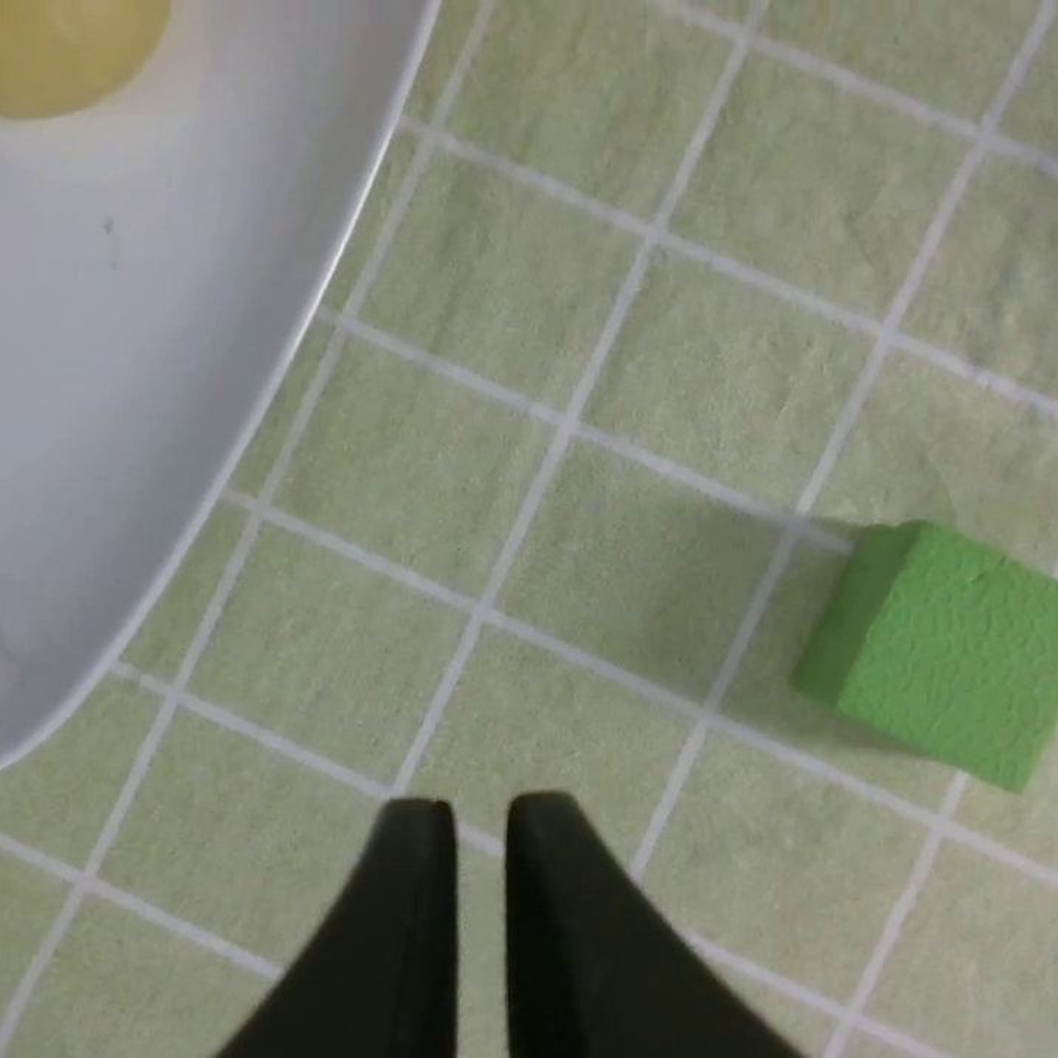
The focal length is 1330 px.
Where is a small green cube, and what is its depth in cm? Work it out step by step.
Pixel: (954, 634)
Opposite edges: (904, 741), (997, 551)
Size in the image = √((997 − 904)² + (741 − 551)²) = 212 px
Actual size ≈ 3.5 cm
Distance from the camera = focal length × actual size / size in the image = 1330 × 3.5 / 212 = 22.0 cm
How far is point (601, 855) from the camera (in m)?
0.102
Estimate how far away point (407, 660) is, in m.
0.263
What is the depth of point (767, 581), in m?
0.259
